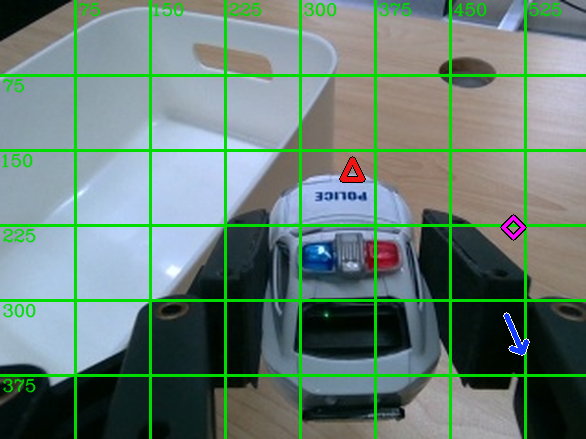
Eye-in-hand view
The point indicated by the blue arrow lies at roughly 6.8 centimetres from the camera.
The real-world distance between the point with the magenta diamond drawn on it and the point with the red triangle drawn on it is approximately 11.7 centimetres.
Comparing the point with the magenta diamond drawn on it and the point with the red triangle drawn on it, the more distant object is the point with the red triangle drawn on it.
